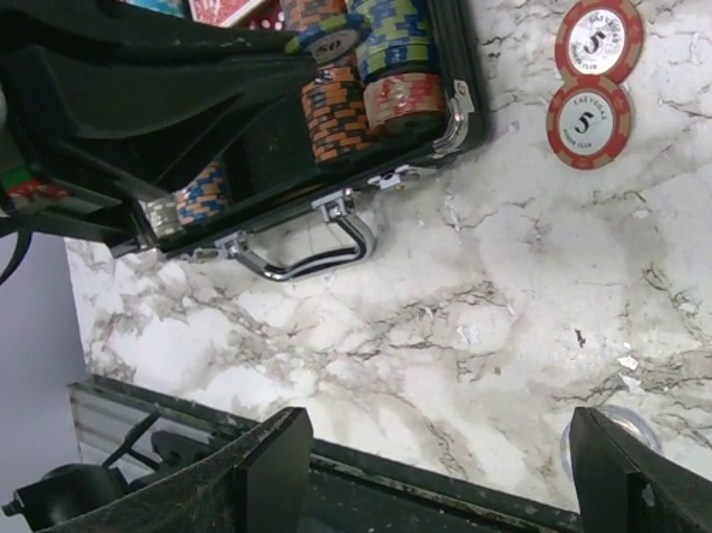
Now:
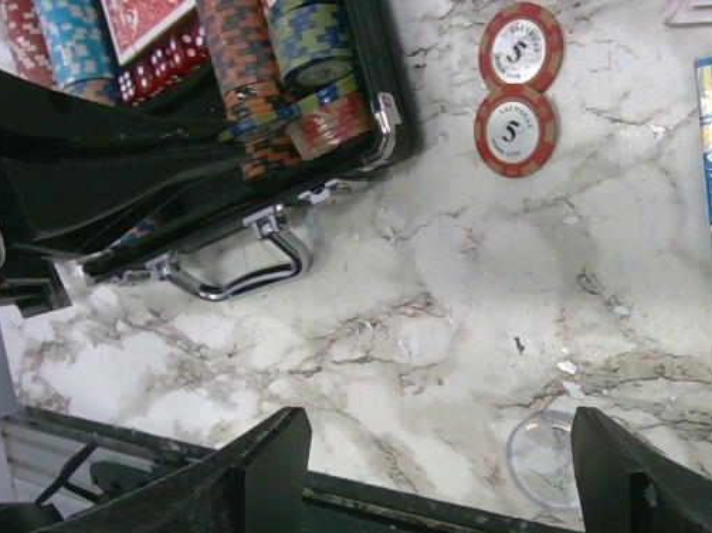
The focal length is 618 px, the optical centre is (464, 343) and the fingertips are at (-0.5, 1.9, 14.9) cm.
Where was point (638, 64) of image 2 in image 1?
out of view
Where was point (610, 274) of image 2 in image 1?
[678, 270]
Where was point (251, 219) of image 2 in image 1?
[320, 202]
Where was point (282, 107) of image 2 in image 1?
[357, 92]
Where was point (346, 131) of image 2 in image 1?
[418, 102]
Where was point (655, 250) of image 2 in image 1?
out of view
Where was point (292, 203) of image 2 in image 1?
[361, 188]
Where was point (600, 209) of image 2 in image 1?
[672, 204]
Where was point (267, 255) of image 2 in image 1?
[332, 239]
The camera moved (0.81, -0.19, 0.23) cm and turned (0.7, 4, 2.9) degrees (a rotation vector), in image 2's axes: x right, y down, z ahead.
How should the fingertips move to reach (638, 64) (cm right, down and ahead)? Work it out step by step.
Match in image 1: out of view, so can't triangulate
Depth by eye ≈ 24.2 cm
Right of the camera = (x - centre x) * depth / focal length = (638 - 464) * 24.2 / 618 = 6.8 cm
Down from the camera = (y - centre y) * depth / focal length = (64 - 343) * 24.2 / 618 = -10.9 cm
Offset = (right, down, depth) - fingertips = (6.8, -10.9, 24.2) - (-0.5, 1.9, 14.9) = (7.3, -12.8, 9.3) cm
Would closing now pinch that exact spot? no
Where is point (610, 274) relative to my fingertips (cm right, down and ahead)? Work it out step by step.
Match in image 1: (678, 270)
Lens distortion: small
Without the rotation = (678, 270) rotated by (-0.7, -4, -2.9) degrees = (627, 270)
Disparity in x = 627 - 610 = 17 px
Pixels from centre = 627 - 464 = 163 px
Depth = (focal length * move right - pixels from centre * move ahead) / disparity = (618 * 0.81 - 163 * 0.23) / 17 = (500.58 - 37.49) / 17 = 463.09 / 17 = 27.2 cm
Right of the camera = (x - centre x) * depth / focal length = (610 - 464) * 27.2 / 618 = 6.4 cm
Down from the camera = (y - centre y) * depth / focal length = (274 - 343) * 27.2 / 618 = -3.0 cm
Offset = (right, down, depth) - fingertips = (6.4, -3.0, 27.2) - (-0.5, 1.9, 14.9) = (6.9, -4.9, 12.3) cm
Would closing now pinch that exact spot? no
